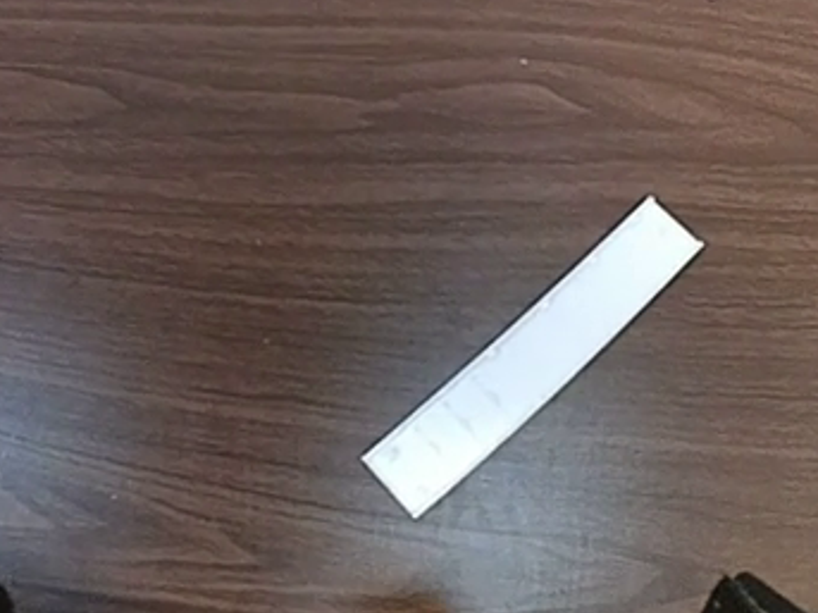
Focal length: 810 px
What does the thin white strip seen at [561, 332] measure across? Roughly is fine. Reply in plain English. The thin white strip seen at [561, 332] is approximately 3 cm in width.
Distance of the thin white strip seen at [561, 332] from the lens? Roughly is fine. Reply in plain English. The camera is separated from the thin white strip seen at [561, 332] by 29 cm.
